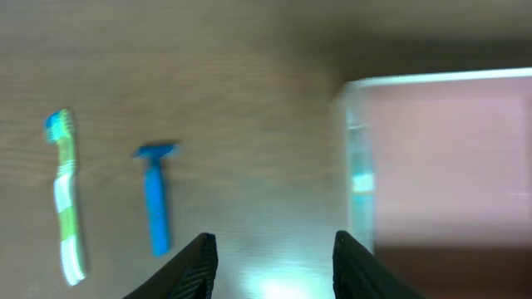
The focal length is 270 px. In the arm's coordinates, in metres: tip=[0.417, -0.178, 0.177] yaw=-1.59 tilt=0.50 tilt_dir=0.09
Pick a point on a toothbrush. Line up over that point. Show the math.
Toothbrush: pixel (60, 123)
Spot straight below the gripper: (277, 191)
Gap right in the picture ≈ -0.247 m
Gap up in the picture ≈ 0.072 m
Picture right, in the arm's axes = (cos(yaw), sin(yaw)) = (cos(-1.59), sin(-1.59)) = (-0.019, -1.000)
Picture up, in the arm's axes = (-sin(yaw), cos(yaw)) = (1.000, -0.019)
Move = gap right * picture right + gap up * picture up = -0.247 * (-0.019, -1.000) + 0.072 * (1.000, -0.019) = (0.077, 0.246) m
Goal = tip + move = (0.417, -0.178) + (0.077, 0.246) = (0.494, 0.068) m
Distance to move = sqrt(0.077^2 + 0.246^2) = 0.258 m
Lined up to begin with (within 0.02 m)? 0.258 >= 0.02, so no
